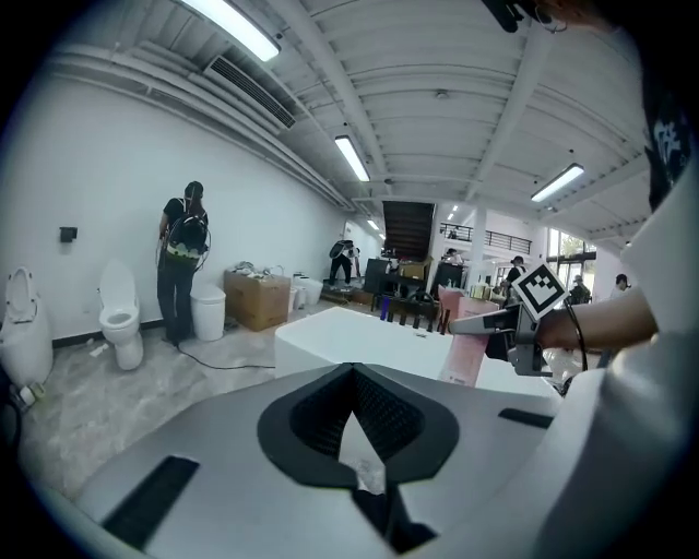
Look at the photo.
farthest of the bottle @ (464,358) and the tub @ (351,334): the tub
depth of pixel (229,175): 179 centimeters
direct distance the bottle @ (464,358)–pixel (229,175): 294 centimeters
